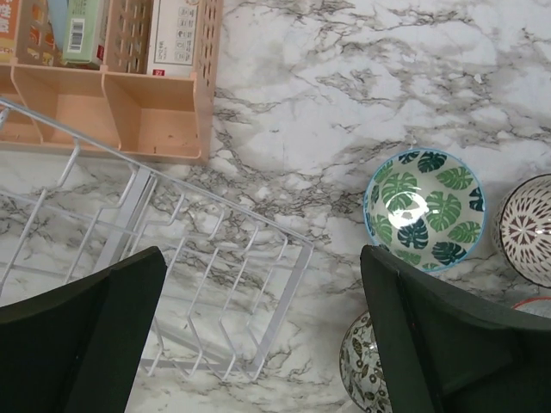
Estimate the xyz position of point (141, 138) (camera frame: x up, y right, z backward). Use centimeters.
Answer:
(8.2, -15.5, -38.0)

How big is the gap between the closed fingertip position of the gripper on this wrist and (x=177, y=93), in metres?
0.241

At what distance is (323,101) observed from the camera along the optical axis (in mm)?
390

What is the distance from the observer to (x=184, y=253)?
0.378 metres

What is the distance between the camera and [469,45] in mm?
397

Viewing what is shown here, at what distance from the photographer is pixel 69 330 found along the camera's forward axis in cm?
8.2

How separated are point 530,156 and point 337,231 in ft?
0.808

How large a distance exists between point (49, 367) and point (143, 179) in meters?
0.320

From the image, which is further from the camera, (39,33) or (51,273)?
(51,273)

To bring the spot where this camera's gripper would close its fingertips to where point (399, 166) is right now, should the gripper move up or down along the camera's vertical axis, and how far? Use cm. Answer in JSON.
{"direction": "up", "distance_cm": 6.4}

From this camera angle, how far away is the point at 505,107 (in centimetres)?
39.4

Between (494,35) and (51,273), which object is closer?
(51,273)

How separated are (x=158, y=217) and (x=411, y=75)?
33.5 cm

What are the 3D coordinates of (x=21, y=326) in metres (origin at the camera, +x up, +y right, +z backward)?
(-0.023, -0.052, -0.068)

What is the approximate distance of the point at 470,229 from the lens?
0.338 meters

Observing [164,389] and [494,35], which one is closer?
[164,389]

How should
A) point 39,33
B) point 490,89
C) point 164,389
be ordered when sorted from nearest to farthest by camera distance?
point 39,33, point 164,389, point 490,89

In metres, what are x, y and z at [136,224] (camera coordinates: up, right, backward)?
(-0.015, -0.159, -0.376)

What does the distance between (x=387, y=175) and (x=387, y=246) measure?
7.4cm

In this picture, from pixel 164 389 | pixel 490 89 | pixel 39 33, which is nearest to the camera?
pixel 39 33

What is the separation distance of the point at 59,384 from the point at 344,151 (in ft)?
1.152

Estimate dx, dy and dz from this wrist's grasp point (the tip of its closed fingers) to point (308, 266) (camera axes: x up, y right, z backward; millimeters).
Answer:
(-44, 41, -231)

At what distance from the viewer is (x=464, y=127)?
1.284 feet

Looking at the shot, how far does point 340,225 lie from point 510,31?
0.311m

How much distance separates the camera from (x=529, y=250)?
37.0cm

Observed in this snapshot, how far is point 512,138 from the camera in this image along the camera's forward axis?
0.392 meters

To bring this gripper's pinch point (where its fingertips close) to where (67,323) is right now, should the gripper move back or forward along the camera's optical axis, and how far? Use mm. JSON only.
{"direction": "back", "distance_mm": 68}
